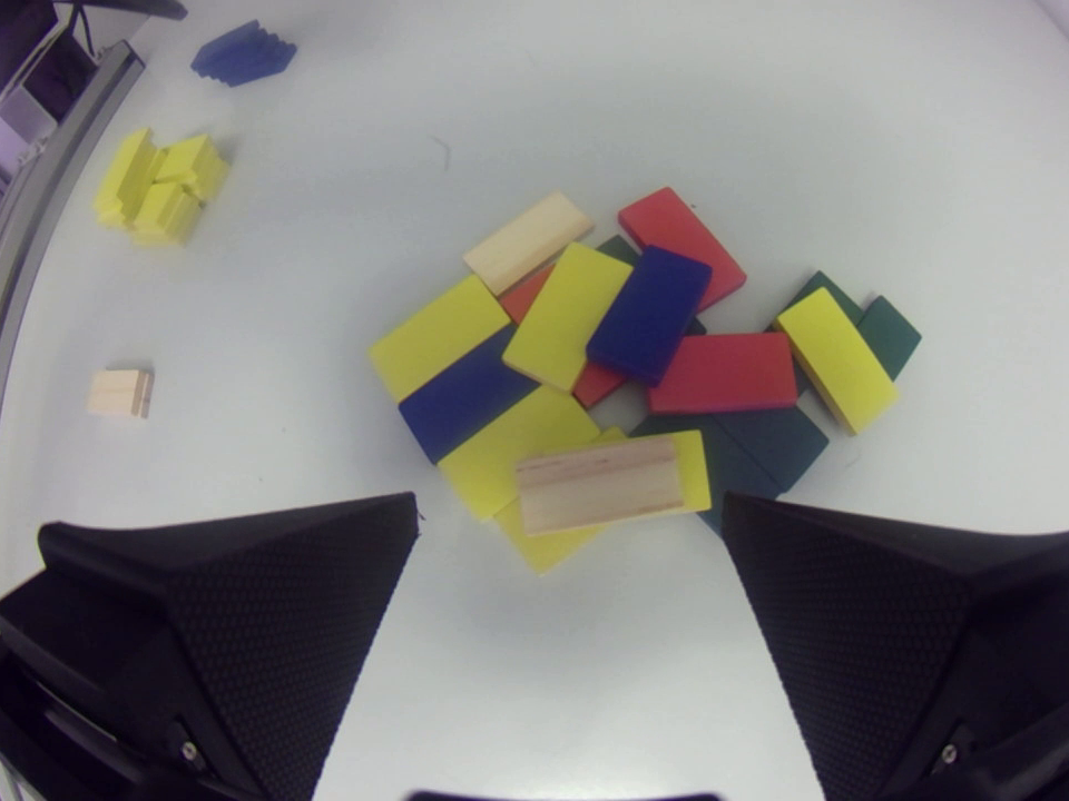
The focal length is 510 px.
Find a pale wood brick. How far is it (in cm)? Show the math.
Position in the image: (601, 483)
Edges: (520, 498), (679, 471)
Size in pixels = √((679 − 520)² + (498 − 471)²) = 161 px
Physical size ≈ 4.0 cm
Depth = focal length × physical size / size in pixels = 510 × 4.0 / 161 = 12.7 cm
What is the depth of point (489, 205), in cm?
16.9
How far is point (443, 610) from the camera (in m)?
0.130
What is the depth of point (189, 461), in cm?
14.6
